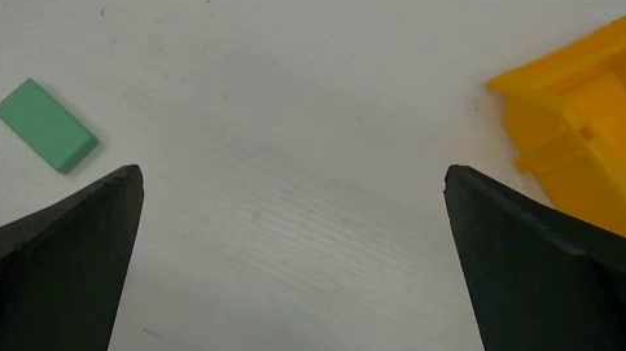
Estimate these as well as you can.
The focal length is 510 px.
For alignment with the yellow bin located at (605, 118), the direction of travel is right.
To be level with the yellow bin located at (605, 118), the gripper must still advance 0.14 m.
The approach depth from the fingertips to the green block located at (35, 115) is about 0.11 m.
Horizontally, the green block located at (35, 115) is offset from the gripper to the left.
